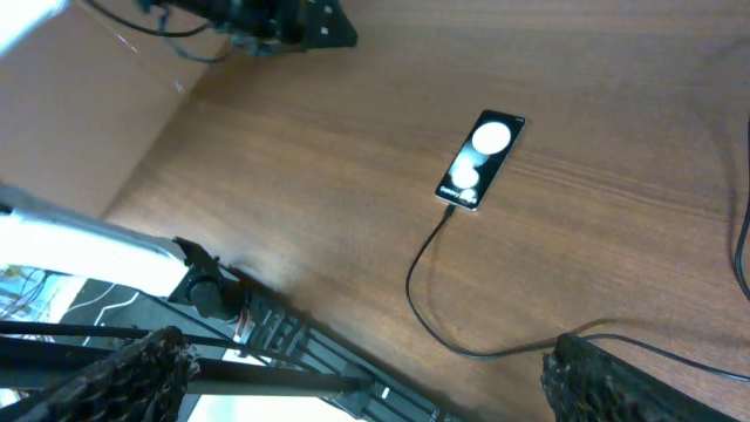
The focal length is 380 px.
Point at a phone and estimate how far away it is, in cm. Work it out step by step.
Position in the image: (493, 135)
Endpoints: (461, 146), (499, 168)
Size in the image = √((499 − 461)² + (168 − 146)²) = 44 px
Actual size ≈ 6.9 cm
Distance = focal length × actual size ÷ size in the image = 380 × 6.9 ÷ 44 = 59.6 cm
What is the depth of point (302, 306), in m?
0.590
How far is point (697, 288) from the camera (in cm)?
40.8
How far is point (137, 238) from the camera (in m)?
0.431
